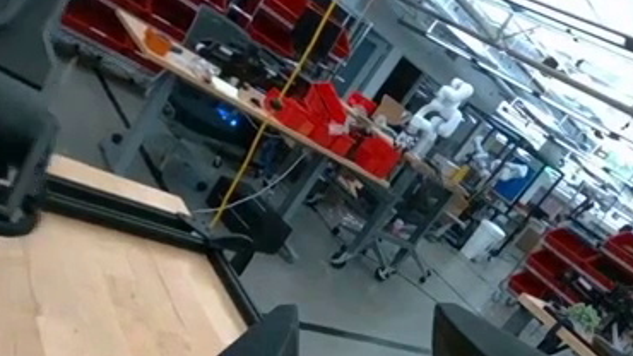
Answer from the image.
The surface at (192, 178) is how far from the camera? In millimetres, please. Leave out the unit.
3687
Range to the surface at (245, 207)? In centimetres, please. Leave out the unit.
346.8
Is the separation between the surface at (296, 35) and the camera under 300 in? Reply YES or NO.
YES
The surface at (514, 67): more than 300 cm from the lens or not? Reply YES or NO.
YES
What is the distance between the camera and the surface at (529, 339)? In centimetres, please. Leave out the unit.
279.2
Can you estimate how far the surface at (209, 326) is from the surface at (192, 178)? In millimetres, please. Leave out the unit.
3068
